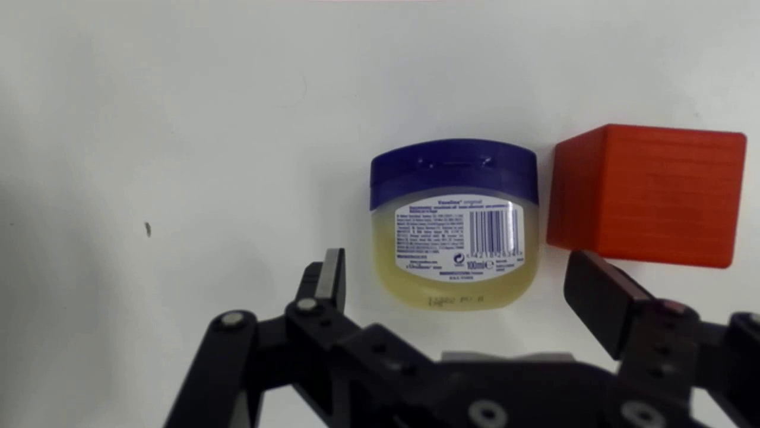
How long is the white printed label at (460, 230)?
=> roughly 5.0 centimeters
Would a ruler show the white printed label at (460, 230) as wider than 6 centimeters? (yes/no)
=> no
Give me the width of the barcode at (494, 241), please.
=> roughly 1.9 centimeters
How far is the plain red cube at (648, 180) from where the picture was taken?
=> roughly 14.9 centimeters
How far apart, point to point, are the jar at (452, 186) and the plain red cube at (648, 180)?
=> roughly 7.0 centimeters
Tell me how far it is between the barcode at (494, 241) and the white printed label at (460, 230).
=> roughly 1.4 centimeters
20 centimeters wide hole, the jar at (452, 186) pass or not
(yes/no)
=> yes
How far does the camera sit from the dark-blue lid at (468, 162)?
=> roughly 15.7 centimeters
